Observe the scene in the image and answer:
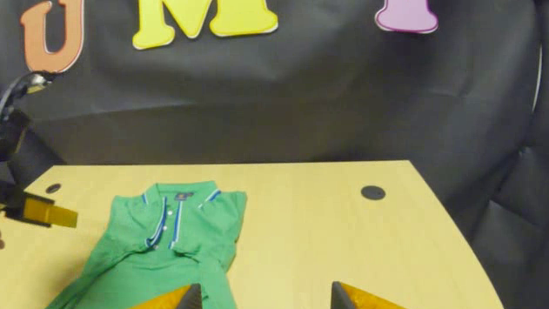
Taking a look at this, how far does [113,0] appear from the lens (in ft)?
1.677

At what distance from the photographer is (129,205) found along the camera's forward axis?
0.517 meters

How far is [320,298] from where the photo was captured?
32.8 centimetres

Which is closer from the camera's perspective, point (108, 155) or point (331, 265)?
point (331, 265)

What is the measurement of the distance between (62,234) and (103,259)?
169mm

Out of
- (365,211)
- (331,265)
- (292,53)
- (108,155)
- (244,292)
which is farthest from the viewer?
(108,155)

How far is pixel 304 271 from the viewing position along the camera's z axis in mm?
380

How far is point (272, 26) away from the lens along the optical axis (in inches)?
21.69

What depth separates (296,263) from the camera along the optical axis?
15.58 inches

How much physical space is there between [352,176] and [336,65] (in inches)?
11.45

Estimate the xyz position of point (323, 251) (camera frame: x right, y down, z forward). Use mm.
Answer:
(80, 175, 419)

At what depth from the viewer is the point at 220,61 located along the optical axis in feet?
1.943

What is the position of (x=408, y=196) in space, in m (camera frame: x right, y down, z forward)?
(0.288, 0.098, 0.544)

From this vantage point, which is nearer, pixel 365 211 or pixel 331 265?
pixel 331 265

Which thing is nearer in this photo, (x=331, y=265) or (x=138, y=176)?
(x=331, y=265)

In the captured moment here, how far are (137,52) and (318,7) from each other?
0.438 metres

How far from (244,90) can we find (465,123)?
0.572 m

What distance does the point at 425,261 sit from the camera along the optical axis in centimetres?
36.8

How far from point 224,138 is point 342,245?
0.412 m

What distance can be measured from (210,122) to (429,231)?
55.4 cm

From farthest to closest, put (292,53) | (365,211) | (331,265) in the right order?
(292,53) → (365,211) → (331,265)

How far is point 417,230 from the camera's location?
44.0cm

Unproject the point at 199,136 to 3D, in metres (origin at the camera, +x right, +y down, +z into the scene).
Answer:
(-0.188, -0.053, 0.686)
